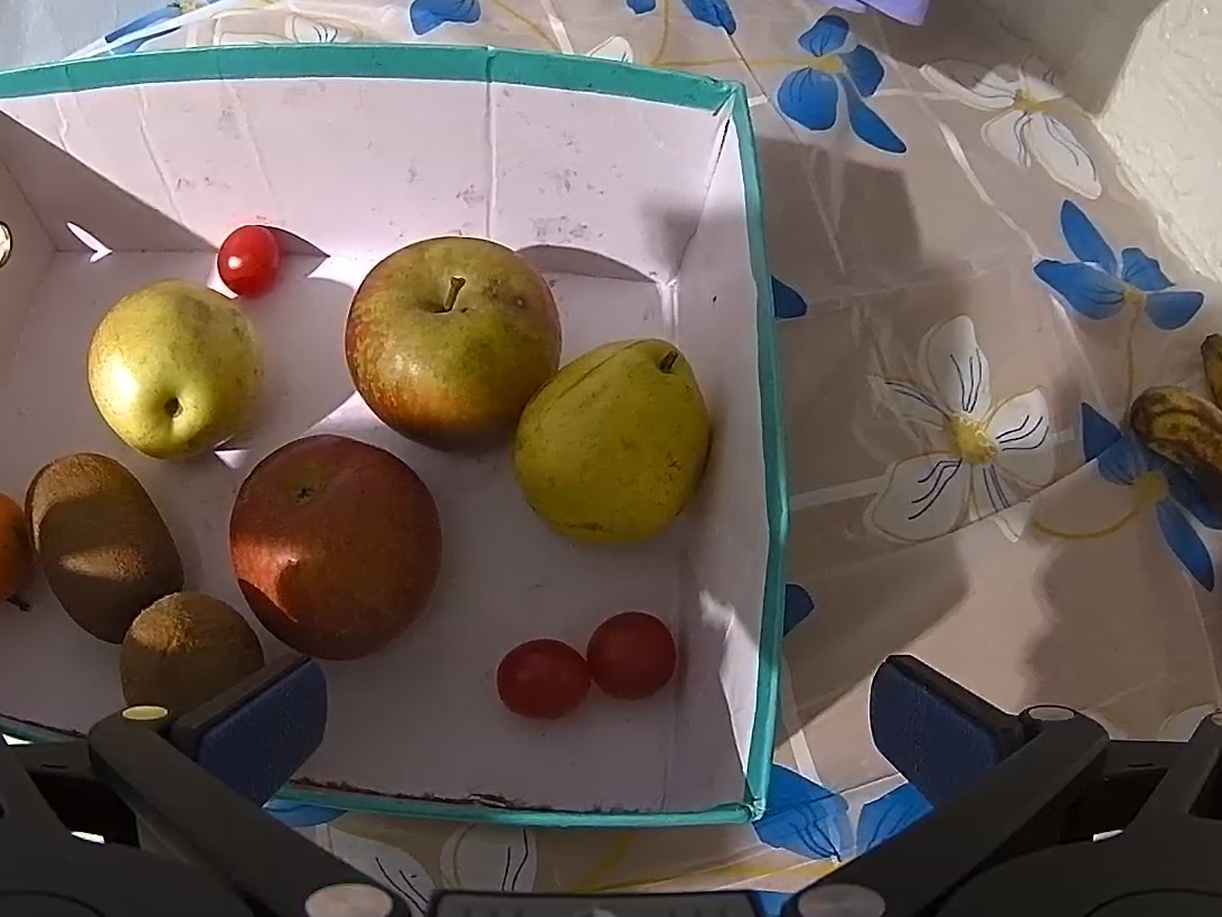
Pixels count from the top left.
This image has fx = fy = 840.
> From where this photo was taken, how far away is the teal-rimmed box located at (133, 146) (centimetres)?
26.0 cm
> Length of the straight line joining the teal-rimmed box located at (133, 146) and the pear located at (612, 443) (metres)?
0.211 m
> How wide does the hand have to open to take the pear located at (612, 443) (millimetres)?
59 mm
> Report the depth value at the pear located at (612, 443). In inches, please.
9.1 in
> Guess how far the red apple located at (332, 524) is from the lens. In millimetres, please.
224 mm
